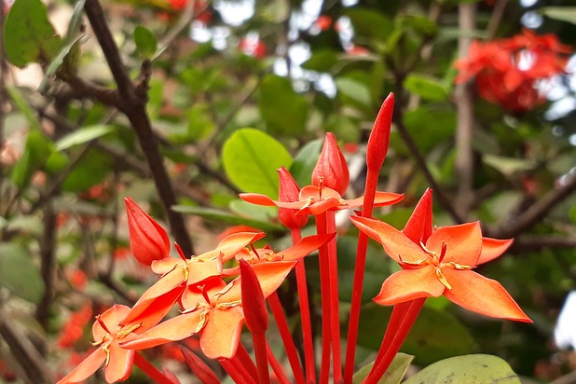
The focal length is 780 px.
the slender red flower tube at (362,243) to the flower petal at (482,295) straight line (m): 0.02
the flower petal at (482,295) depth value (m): 0.10
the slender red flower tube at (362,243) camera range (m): 0.12
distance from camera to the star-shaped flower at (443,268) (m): 0.10
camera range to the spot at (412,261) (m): 0.10
